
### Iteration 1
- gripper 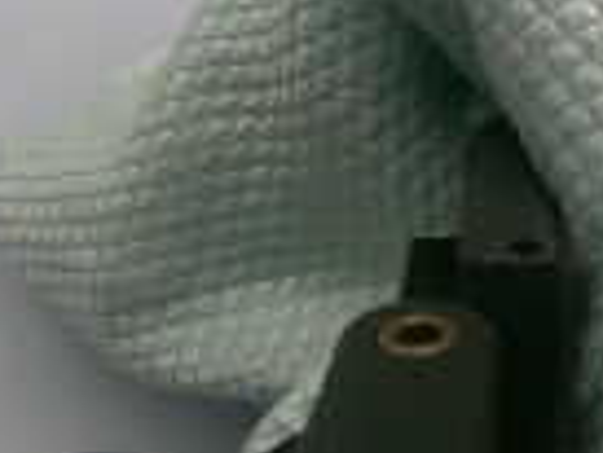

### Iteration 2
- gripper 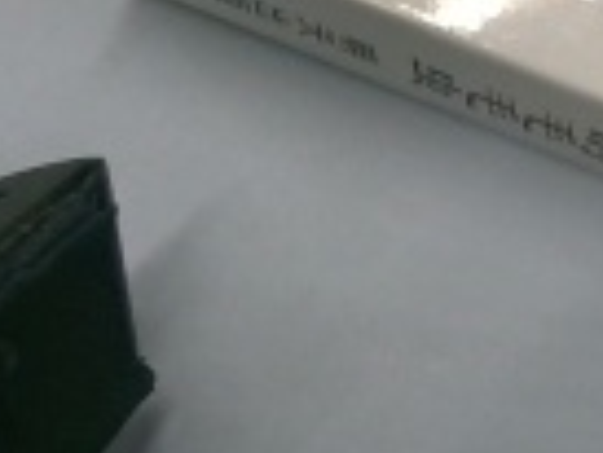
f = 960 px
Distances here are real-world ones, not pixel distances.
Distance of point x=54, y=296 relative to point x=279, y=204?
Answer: The real-world distance between point x=279, y=204 and point x=54, y=296 is approximately 0.034 metres.
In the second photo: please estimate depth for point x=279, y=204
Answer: The distance between the camera and point x=279, y=204 comes out to 0.107 metres.
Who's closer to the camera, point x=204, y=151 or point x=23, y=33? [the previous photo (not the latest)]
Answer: In the comparison between point x=204, y=151 and point x=23, y=33, the closer to the camera is point x=204, y=151.
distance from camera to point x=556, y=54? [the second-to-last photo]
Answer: The estimated depth of point x=556, y=54 from the camera is 0.085 metres.
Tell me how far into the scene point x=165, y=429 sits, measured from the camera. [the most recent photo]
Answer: The camera depth at point x=165, y=429 is 0.102 metres.
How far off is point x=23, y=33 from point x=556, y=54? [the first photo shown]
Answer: A string stretched from point x=556, y=54 to point x=23, y=33 would measure 0.134 metres.
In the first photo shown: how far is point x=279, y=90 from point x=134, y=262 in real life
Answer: As the crow flies, point x=134, y=262 to point x=279, y=90 is 0.030 metres.
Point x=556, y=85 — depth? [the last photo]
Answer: Measured from the camera, point x=556, y=85 is 0.091 metres away.
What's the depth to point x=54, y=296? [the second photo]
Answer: The z-distance from the camera to point x=54, y=296 is 0.079 metres.
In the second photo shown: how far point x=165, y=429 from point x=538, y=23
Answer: Straight-line distance, point x=165, y=429 to point x=538, y=23: 0.055 metres.
